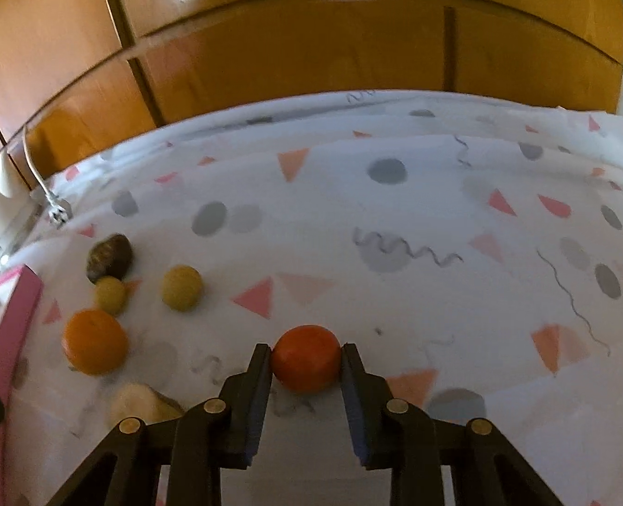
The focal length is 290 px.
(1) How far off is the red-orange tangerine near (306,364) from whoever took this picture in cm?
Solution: 10.2 cm
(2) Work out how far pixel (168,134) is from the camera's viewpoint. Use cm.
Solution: 31.4 cm
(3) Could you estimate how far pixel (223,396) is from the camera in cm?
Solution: 8.0 cm
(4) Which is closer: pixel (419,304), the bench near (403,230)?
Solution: pixel (419,304)
